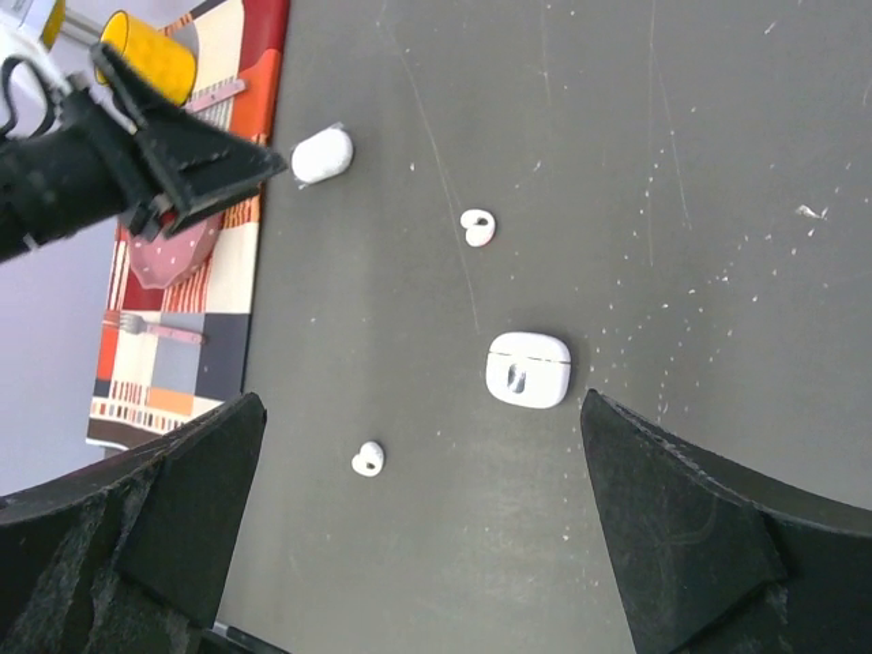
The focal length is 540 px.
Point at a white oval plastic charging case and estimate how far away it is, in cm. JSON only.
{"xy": [527, 368], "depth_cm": 32.1}
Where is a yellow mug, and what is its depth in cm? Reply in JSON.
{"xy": [161, 60], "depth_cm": 62.6}
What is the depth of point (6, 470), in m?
0.648
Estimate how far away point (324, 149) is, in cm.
46.4
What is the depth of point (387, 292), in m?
0.430
